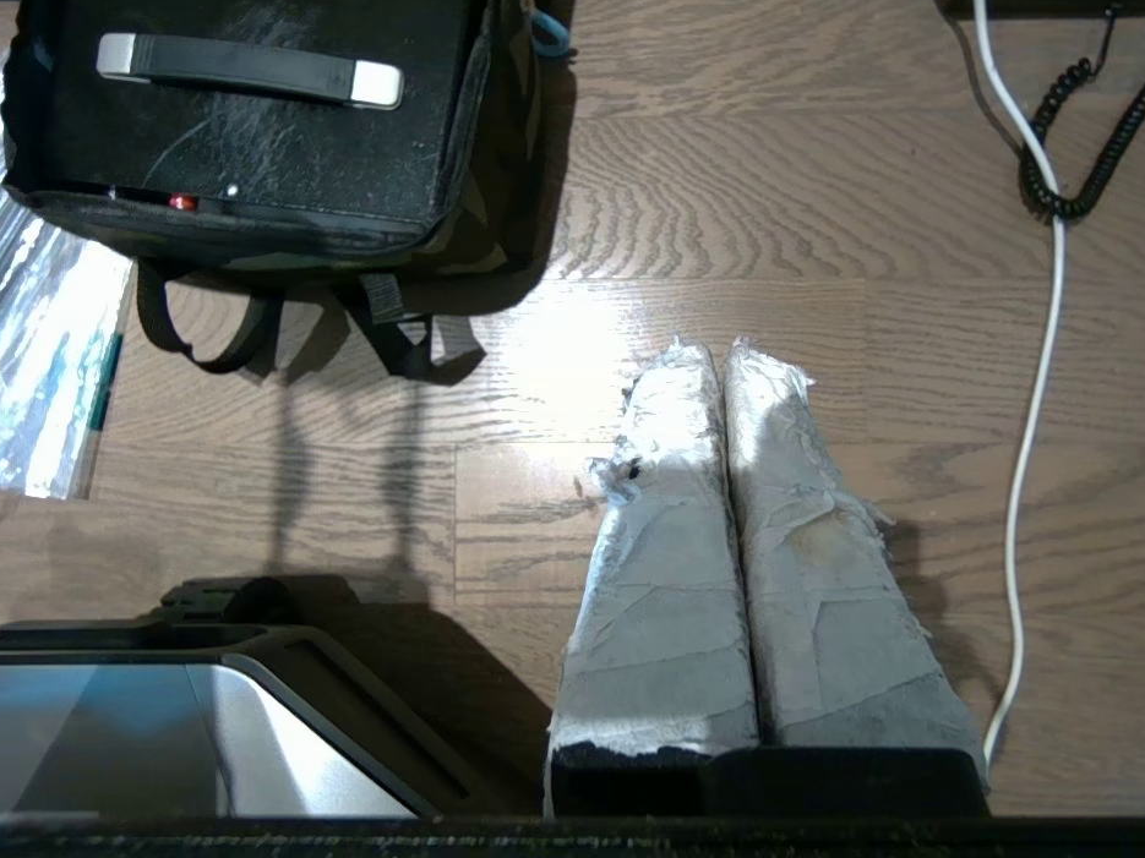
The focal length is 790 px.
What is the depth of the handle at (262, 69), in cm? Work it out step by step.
True size ≈ 19.8 cm
Edge pixels: (98, 51), (401, 86)
Apparent size = √((401 − 98)² + (86 − 51)²) = 305 px
Depth = focal length × true size ÷ apparent size = 790 × 19.8 ÷ 305 = 51.3 cm
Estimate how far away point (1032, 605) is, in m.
0.622
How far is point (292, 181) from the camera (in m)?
0.501
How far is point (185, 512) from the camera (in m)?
0.652
